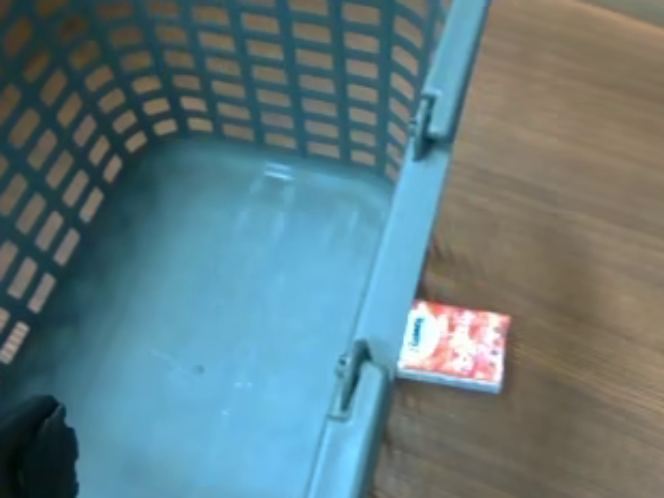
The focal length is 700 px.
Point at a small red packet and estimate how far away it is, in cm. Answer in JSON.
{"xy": [455, 336], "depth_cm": 47.8}
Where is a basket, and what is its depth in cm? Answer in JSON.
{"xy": [105, 71], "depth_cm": 50.1}
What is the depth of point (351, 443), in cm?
20.1
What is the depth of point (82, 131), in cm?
50.6
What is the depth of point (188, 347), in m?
0.483
